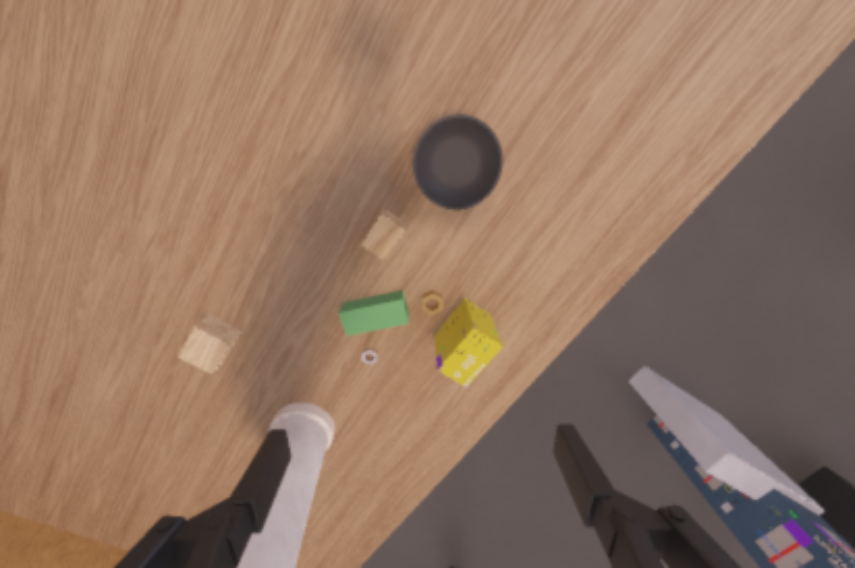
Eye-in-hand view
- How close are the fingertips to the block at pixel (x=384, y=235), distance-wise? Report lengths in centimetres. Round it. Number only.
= 28
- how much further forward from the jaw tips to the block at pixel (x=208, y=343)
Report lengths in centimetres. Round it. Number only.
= 27
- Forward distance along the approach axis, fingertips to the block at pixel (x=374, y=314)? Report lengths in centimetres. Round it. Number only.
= 28
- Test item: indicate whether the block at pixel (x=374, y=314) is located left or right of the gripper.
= left
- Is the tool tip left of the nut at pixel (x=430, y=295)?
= Yes
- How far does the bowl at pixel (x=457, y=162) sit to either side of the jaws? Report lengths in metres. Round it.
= right by 0.04
